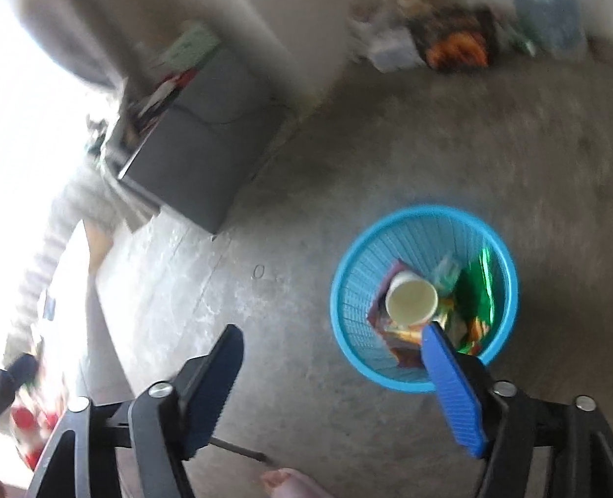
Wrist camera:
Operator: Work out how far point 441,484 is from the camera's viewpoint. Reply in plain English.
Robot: I'd estimate 36.4 cm.
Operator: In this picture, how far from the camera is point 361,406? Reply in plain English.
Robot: I'd say 51.1 cm.
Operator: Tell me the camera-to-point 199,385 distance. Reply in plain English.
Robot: 7.6 cm.
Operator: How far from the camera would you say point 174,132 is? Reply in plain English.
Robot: Depth: 78.6 cm.
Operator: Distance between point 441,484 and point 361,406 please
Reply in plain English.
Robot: It's about 22.2 cm.
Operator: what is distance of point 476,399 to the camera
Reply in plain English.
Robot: It's 6.3 cm away.
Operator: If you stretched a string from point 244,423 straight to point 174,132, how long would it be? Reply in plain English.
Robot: About 80.6 cm, straight-line.
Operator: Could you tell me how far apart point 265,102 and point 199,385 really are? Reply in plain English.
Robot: ~108.0 cm
